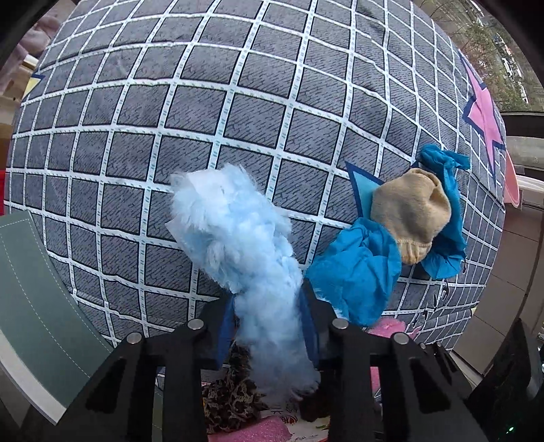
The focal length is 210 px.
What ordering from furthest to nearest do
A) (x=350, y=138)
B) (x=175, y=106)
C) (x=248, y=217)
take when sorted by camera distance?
(x=350, y=138)
(x=175, y=106)
(x=248, y=217)

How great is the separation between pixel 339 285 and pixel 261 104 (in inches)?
5.04

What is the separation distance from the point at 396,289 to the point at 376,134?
0.15 m

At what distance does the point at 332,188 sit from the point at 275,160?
0.155ft

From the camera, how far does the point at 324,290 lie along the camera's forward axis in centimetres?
12.0

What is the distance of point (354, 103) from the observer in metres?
0.13

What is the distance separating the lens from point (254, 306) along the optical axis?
0.09 meters

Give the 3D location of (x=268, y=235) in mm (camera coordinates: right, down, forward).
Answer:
(1, 2, 92)

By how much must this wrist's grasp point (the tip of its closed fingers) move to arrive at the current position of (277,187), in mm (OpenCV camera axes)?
(8, -65, 11)

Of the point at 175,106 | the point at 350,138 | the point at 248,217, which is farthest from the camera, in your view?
the point at 350,138

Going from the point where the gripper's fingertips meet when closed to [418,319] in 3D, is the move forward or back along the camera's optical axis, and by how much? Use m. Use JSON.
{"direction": "forward", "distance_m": 0.074}

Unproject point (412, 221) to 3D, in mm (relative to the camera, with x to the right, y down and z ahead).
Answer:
(105, -8, 124)

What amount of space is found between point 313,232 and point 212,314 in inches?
3.84

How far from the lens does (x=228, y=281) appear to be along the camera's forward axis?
0.304 feet

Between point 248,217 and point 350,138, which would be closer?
point 248,217

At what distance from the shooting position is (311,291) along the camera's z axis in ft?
0.33

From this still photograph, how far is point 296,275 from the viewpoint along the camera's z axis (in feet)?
0.35

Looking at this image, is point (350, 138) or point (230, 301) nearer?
point (230, 301)

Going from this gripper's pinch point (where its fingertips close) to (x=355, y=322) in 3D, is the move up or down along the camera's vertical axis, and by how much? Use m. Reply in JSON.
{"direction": "down", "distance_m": 0.029}

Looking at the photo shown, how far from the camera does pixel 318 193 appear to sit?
0.481 ft

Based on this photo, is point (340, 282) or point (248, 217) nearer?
point (248, 217)

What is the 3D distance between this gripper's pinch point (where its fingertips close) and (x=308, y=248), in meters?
0.05

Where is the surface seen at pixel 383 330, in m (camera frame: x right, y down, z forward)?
(0.098, 0.083, 0.142)

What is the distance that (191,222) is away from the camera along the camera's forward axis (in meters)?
0.08

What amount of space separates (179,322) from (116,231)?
0.09 metres

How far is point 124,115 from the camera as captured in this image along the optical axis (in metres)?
0.11

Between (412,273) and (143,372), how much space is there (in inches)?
9.49
